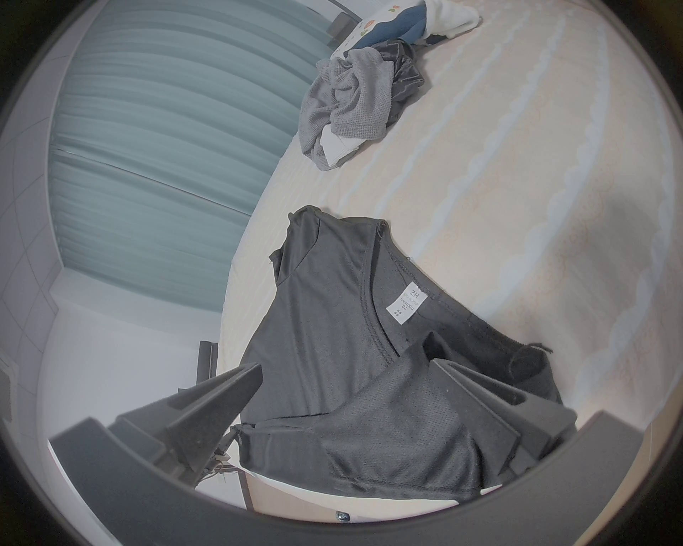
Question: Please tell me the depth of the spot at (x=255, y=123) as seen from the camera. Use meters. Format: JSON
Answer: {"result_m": 1.045}

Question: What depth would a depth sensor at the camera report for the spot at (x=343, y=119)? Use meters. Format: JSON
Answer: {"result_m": 0.222}

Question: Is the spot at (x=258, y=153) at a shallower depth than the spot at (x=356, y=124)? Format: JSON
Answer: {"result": false}

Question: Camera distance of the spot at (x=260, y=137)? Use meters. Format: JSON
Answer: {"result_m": 1.124}

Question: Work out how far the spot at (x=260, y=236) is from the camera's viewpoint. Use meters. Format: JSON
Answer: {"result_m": 0.726}

